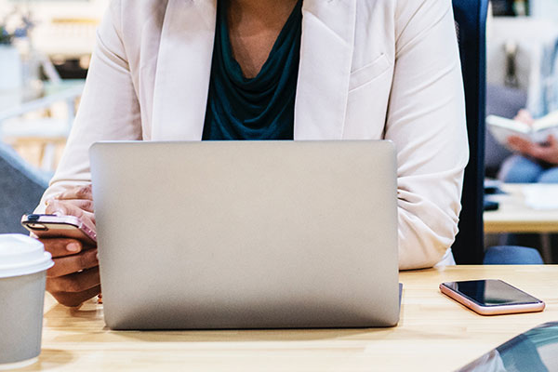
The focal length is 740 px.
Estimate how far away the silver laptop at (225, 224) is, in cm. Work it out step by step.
Edge pixels: (95, 230), (398, 232)
Actual size ≈ 29.6 cm
Size in the image = √((398 − 95)² + (232 − 230)²) = 303 px
Depth = focal length × actual size ÷ size in the image = 740 × 29.6 ÷ 303 = 72.3 cm
